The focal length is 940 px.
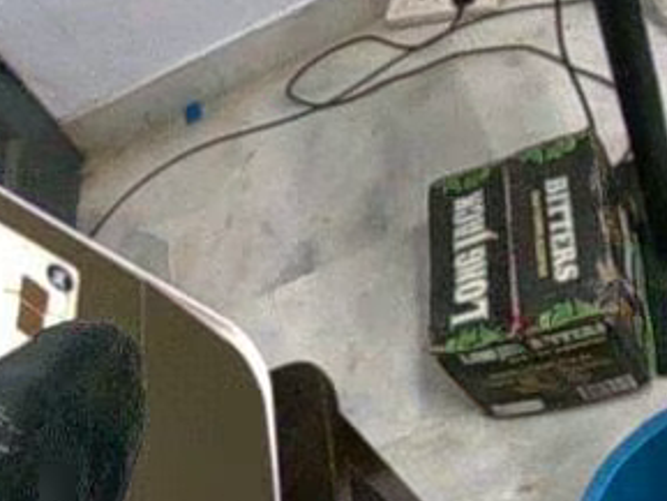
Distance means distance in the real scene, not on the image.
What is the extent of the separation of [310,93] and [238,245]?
0.276 m

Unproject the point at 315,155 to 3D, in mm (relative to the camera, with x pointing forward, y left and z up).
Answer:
(1328, 25, 129)

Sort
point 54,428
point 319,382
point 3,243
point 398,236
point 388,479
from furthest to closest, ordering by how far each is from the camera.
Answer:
point 398,236
point 388,479
point 319,382
point 3,243
point 54,428

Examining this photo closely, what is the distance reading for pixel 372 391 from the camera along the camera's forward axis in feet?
3.441

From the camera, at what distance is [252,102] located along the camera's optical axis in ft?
4.791

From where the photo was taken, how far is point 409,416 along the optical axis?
1.010m

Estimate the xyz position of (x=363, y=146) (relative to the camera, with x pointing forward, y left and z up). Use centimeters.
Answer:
(129.6, -4.1, 13.9)

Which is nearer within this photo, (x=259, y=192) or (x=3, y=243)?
(x=3, y=243)

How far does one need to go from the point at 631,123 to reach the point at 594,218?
0.301 feet

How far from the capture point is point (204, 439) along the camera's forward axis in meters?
0.382

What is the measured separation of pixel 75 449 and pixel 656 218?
0.908m

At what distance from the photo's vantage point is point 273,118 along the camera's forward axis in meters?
1.415

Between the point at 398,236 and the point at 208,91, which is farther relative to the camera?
the point at 208,91

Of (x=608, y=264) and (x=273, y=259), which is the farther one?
(x=273, y=259)

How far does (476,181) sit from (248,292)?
0.380 m

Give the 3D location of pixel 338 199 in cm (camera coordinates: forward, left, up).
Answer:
(125.4, -0.6, 6.5)

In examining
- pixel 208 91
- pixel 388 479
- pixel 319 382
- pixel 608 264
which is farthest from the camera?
pixel 208 91

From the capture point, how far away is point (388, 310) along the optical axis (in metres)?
1.107

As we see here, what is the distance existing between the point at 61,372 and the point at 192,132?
4.653 ft

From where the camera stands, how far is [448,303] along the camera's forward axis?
906 millimetres

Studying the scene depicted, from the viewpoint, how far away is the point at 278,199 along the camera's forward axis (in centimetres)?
130.2

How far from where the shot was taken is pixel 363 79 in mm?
1381

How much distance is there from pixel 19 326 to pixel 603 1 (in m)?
0.597
